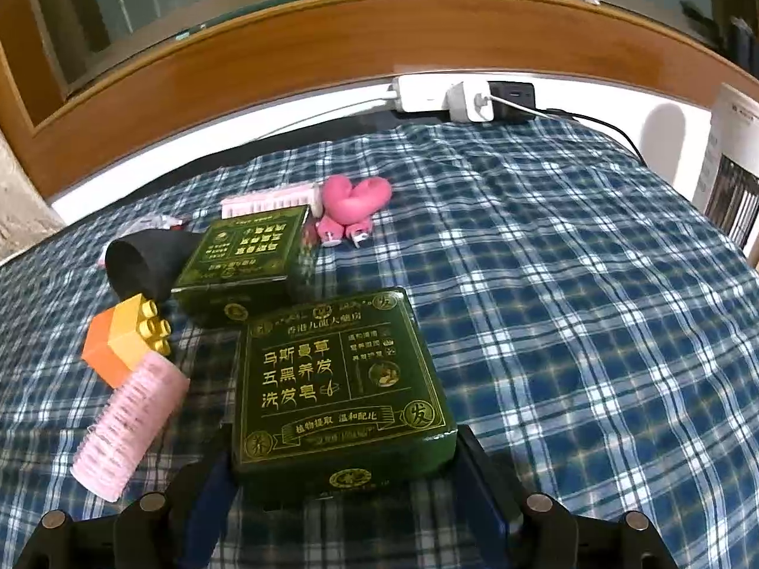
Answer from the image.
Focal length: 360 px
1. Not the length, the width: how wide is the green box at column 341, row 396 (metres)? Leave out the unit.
0.062
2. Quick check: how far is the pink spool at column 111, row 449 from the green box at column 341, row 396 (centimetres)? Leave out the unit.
10.4
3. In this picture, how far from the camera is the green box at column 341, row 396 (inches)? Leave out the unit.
4.1
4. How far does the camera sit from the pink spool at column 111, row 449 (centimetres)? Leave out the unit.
12.5
